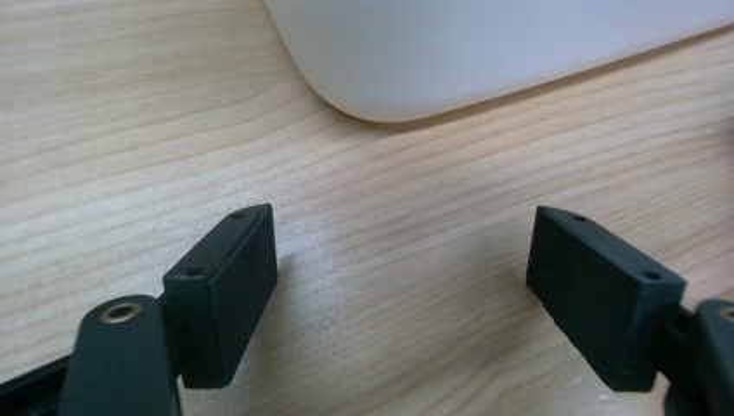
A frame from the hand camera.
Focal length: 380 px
pixel <641, 290>/pixel <322, 54> farther from lens: Pixel <322, 54>.
camera-to-pixel <674, 252> distance: 4.4 inches.
pixel <674, 252> → pixel <629, 40> length: 2.9 inches.
nearer of pixel <343, 132> and pixel <321, 49>: Pixel <321, 49>.
3D distance between pixel <322, 54> and pixel <641, 290>: 3.5 inches.
pixel <343, 132> / pixel <321, 49> distance: 1.3 inches.
pixel <180, 113> observed depth: 5.2 inches.
pixel <629, 40> depth from viewpoint: 5.1 inches.
